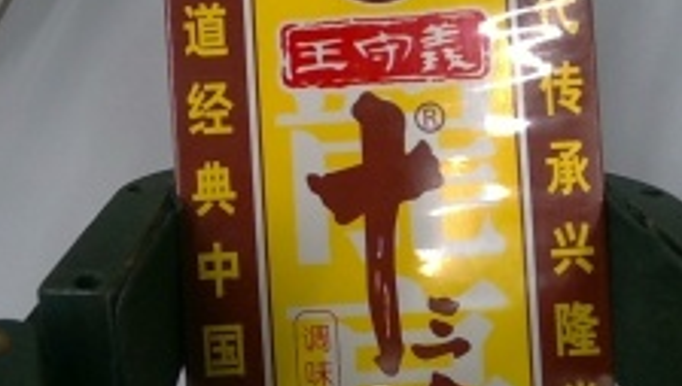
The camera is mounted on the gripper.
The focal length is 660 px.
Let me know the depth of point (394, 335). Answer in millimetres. 79 mm.
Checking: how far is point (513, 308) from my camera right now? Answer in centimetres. 7.9 cm.
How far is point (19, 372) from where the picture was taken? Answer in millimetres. 52 mm.
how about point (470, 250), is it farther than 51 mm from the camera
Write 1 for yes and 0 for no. 1
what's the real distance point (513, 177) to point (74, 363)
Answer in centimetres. 5.2 cm.
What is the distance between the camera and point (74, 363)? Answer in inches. 2.4 in.
